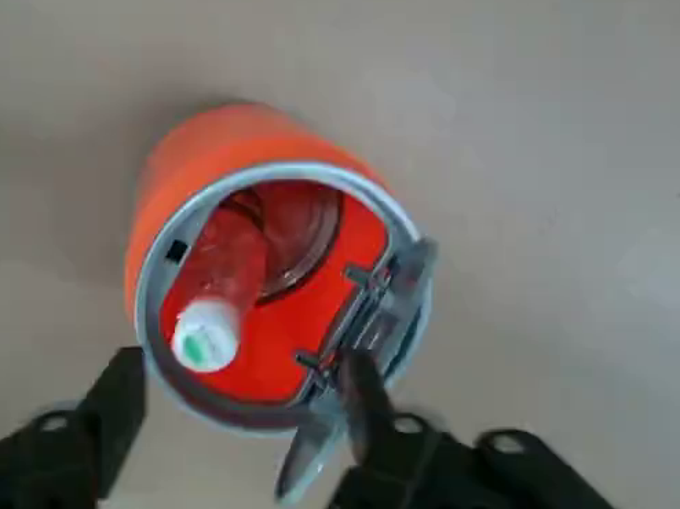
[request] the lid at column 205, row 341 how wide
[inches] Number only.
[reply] 1.2
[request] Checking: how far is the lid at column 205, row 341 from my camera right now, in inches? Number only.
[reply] 10.0
